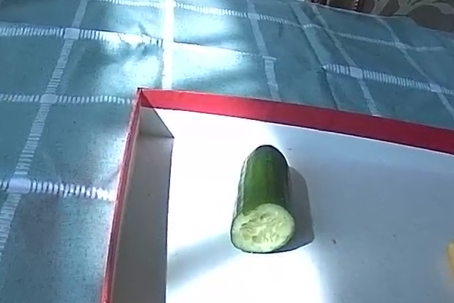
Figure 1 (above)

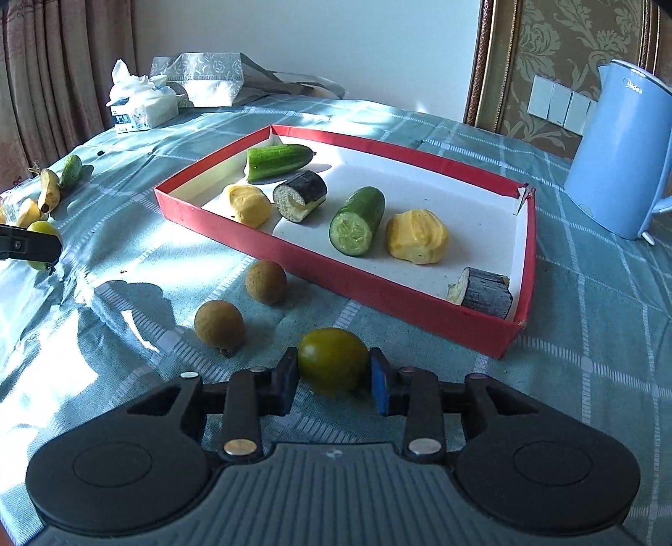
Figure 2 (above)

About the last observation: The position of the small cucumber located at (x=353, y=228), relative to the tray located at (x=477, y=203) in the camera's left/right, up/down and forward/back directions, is 13cm to the left, 4cm down and 7cm back.
